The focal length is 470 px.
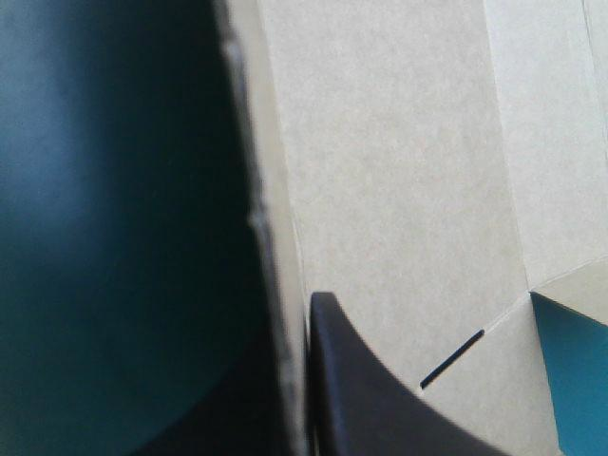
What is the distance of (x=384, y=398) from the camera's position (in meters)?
0.07

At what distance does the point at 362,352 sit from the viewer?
0.286 feet

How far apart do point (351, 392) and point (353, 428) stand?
11 mm

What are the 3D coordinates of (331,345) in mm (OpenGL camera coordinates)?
(6, -27, -89)

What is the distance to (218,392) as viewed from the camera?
0.07 metres

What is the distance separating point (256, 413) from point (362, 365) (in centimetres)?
2.3

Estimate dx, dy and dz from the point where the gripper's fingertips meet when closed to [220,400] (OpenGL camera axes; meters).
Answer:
(-0.014, 0.002, 0.048)

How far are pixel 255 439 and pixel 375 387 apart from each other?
0.02m

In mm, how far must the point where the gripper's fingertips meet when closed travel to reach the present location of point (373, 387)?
46

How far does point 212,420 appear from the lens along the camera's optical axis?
0.07 m

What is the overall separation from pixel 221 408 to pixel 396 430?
2.5 centimetres

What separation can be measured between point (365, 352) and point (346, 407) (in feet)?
0.06

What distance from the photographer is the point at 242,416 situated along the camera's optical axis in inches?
2.65

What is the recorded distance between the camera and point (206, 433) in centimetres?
6.3

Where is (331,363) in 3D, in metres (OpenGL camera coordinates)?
(0.005, -0.028, -0.083)

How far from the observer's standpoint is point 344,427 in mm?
64

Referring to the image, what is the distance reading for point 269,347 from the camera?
0.293 ft

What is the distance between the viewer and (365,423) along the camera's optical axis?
65 mm

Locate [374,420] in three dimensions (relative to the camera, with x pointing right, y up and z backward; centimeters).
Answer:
(1.0, -3.0, -6.6)
